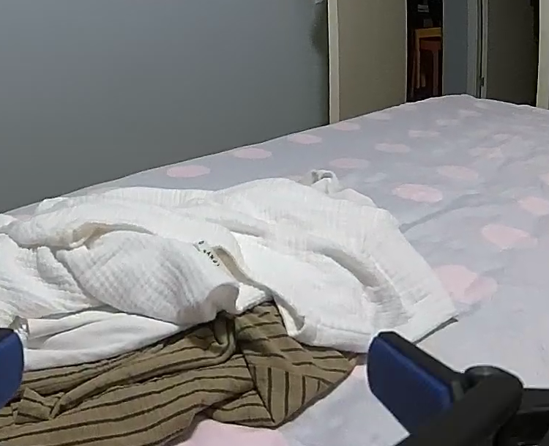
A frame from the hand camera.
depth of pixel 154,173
Close to 89.8 cm.
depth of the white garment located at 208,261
Close to 41.2 cm.
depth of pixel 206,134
Close to 217.4 cm.
